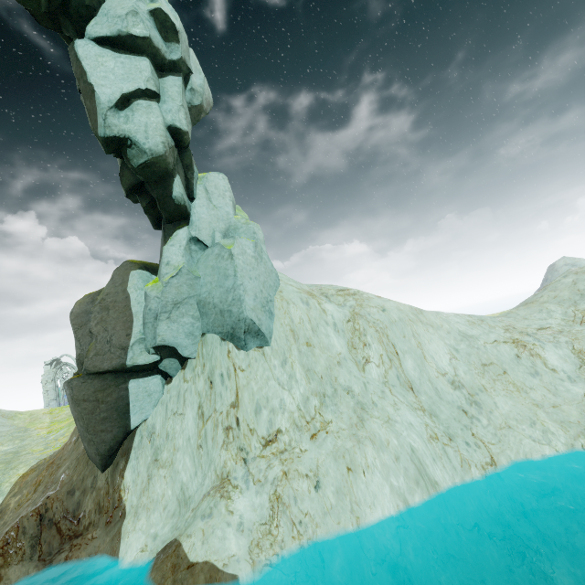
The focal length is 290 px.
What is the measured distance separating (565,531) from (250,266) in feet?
56.9

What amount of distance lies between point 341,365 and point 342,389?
4.62 ft

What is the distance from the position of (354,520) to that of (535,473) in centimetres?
816

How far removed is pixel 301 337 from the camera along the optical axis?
16.4 metres

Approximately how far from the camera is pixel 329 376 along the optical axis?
15.2m

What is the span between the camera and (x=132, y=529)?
13211 millimetres

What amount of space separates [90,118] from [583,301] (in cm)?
2904

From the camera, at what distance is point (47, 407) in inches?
2115

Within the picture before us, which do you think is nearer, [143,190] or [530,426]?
[530,426]

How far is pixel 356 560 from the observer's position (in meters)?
10.5

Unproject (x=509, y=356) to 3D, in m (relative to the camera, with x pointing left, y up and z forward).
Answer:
(-12.01, -3.57, 16.19)

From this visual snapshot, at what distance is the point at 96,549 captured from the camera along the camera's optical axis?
44.2 feet

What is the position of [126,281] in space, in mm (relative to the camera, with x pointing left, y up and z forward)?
(9935, 629, 17516)

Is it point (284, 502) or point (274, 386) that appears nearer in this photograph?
point (284, 502)

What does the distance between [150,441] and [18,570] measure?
692 centimetres

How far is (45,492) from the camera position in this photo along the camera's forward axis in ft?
56.4

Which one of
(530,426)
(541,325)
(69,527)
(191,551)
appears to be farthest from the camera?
(541,325)

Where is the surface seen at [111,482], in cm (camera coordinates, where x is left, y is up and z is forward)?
(944, -991, 1529)

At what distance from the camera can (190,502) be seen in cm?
1338

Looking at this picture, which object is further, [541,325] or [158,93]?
[541,325]

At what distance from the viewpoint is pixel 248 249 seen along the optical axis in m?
16.8

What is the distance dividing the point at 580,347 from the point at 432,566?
1371cm

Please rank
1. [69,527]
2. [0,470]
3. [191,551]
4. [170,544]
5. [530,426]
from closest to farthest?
1. [191,551]
2. [170,544]
3. [530,426]
4. [69,527]
5. [0,470]
